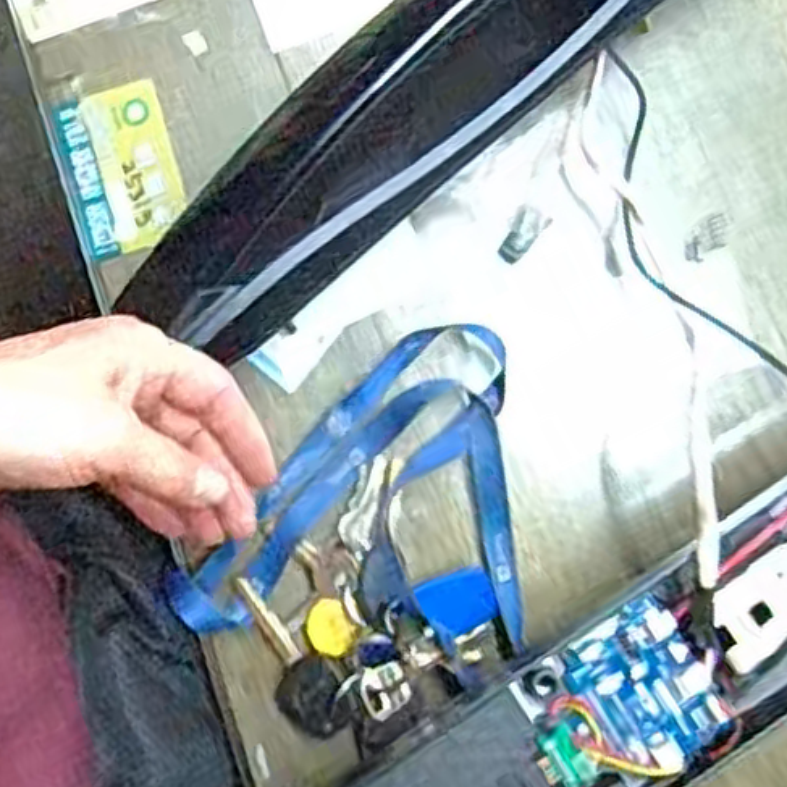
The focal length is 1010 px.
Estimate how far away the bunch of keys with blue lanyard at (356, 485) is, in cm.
46.8
